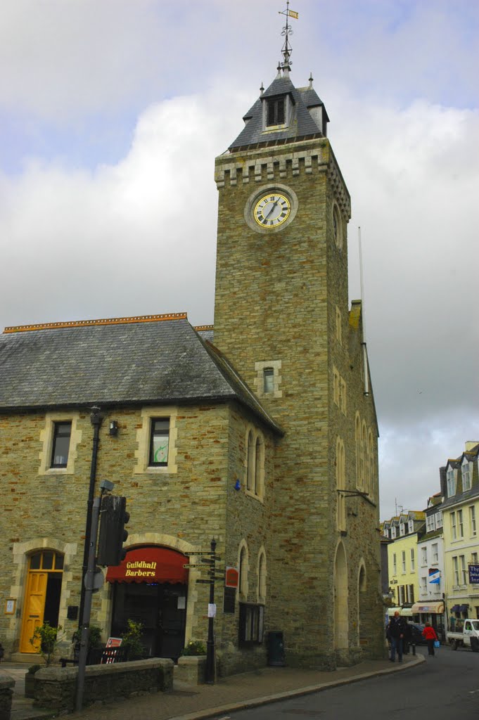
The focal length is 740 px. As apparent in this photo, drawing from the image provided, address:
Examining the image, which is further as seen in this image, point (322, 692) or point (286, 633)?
point (286, 633)

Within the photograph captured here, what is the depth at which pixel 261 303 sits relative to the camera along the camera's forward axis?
1048 inches

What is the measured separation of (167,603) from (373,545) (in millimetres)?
14091

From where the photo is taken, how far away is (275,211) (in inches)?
1095

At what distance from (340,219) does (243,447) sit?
1260 cm

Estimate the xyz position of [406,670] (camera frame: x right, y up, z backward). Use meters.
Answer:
(5.53, -10.26, -24.53)

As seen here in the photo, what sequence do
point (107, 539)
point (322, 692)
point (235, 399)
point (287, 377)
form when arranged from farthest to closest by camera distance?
point (287, 377), point (235, 399), point (322, 692), point (107, 539)

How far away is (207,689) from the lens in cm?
1625

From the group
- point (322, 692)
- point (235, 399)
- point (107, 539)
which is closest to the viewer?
point (107, 539)

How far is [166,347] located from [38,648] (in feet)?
31.5

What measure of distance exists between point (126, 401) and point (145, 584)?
5.15 m

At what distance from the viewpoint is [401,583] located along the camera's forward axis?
69500mm

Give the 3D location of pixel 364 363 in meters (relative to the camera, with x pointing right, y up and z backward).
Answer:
(5.49, -0.17, -32.56)

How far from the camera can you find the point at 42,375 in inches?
938

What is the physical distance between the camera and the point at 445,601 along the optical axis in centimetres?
5506

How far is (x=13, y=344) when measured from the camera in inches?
1041

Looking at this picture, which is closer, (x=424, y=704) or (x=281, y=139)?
(x=424, y=704)

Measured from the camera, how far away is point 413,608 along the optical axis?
57.4 m

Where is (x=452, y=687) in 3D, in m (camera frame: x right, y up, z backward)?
(5.21, -8.00, -18.14)

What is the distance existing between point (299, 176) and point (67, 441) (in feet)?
43.5

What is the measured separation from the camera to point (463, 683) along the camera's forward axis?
62.7ft

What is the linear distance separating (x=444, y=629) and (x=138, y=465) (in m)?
41.2

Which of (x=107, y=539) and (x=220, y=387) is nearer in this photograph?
(x=107, y=539)
